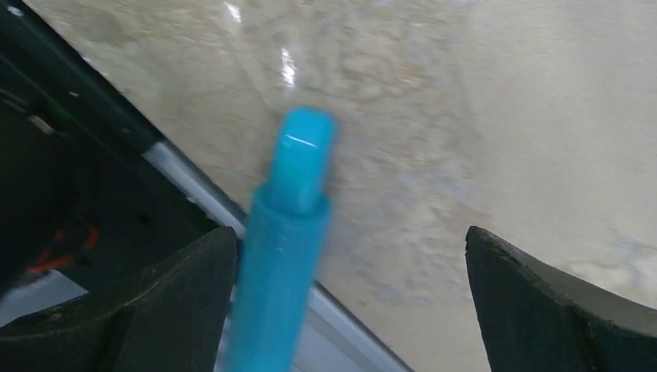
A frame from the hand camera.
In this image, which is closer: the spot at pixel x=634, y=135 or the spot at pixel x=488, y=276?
spot at pixel x=488, y=276

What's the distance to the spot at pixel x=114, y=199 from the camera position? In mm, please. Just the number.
182

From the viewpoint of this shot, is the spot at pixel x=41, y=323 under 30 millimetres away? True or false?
False.

